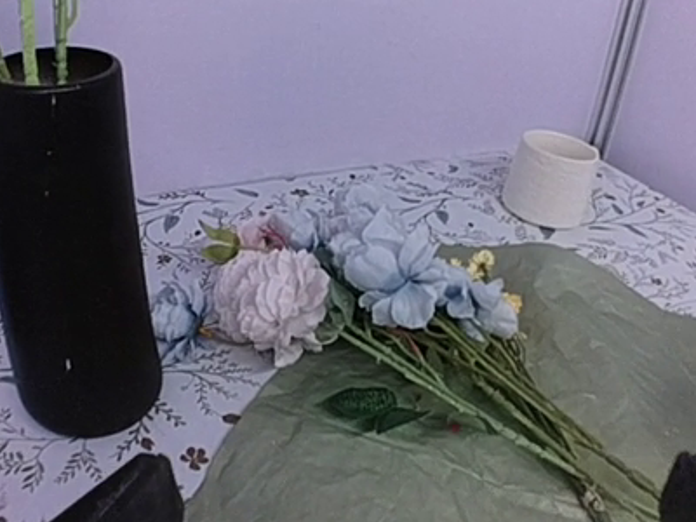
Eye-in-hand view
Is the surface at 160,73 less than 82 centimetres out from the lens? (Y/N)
Y
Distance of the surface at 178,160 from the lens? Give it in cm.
about 58.7 centimetres
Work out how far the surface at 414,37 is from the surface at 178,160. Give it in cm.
about 30.1 centimetres
